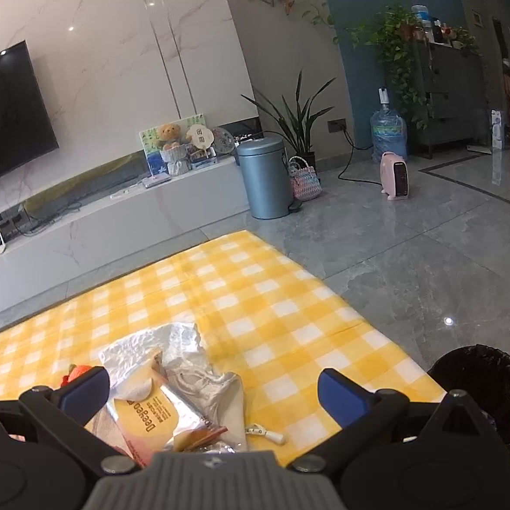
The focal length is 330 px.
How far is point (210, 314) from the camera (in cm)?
42.7
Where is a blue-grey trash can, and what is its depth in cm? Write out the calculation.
Position in the image: (263, 178)
Opposite edges: (244, 184), (289, 172)
Size in pixels = √((289 − 244)² + (184 − 172)²) = 47 px
Real size ≈ 23.7 cm
Depth = focal length × real size / size in pixels = 330 × 23.7 / 47 = 166.4 cm
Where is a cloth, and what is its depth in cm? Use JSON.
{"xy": [263, 304], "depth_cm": 41.8}
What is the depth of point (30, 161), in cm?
151.6
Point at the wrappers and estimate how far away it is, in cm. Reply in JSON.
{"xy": [158, 404], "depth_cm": 26.5}
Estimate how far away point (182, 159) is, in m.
1.676
